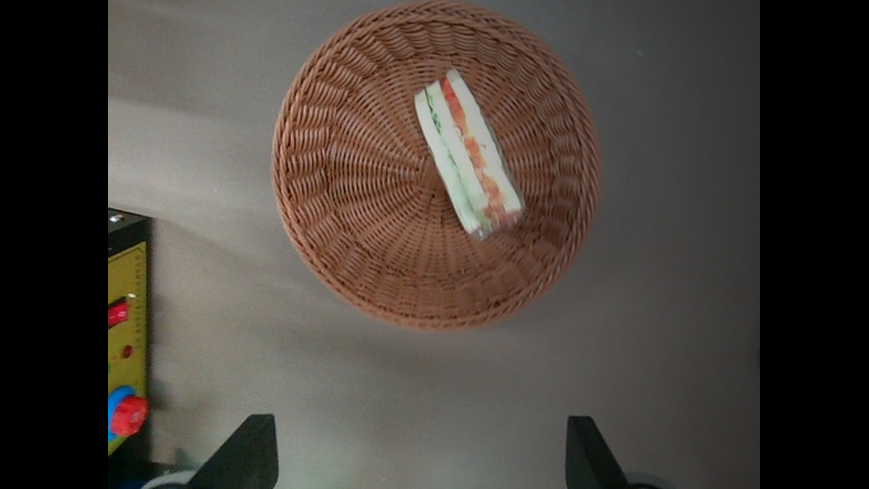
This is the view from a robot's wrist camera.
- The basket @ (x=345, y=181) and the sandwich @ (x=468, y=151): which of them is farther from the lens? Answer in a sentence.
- Checking the basket @ (x=345, y=181) against the sandwich @ (x=468, y=151), the farther from the camera turns out to be the basket.
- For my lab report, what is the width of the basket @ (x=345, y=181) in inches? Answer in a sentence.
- The span of the basket @ (x=345, y=181) from edge to edge is 11 inches.
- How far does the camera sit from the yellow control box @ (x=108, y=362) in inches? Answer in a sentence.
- The camera sees the yellow control box @ (x=108, y=362) at a depth of 19 inches.
